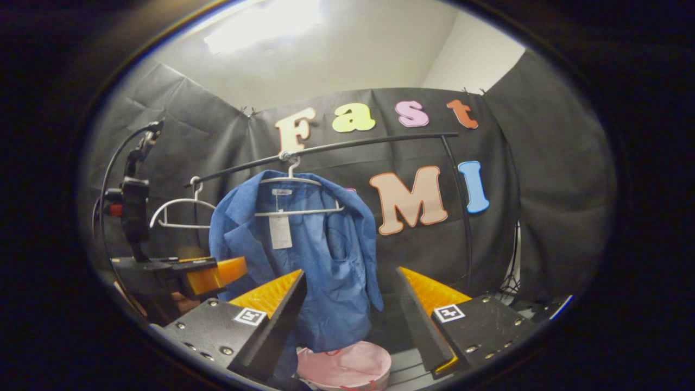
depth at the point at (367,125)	33.6 inches
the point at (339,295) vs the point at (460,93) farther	the point at (460,93)
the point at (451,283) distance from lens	26.9 inches
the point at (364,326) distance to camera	17.3 inches
